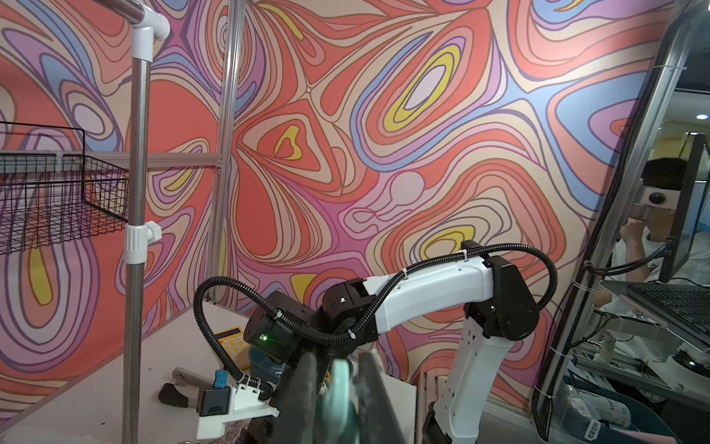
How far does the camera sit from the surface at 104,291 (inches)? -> approx. 25.4 in
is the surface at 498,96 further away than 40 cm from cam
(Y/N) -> Y
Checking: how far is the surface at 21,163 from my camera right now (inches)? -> approx. 16.7 in
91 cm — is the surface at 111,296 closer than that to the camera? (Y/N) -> Y
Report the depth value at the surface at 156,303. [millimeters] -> approx. 803 mm
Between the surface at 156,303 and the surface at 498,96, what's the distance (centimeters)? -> approx. 103.4 cm
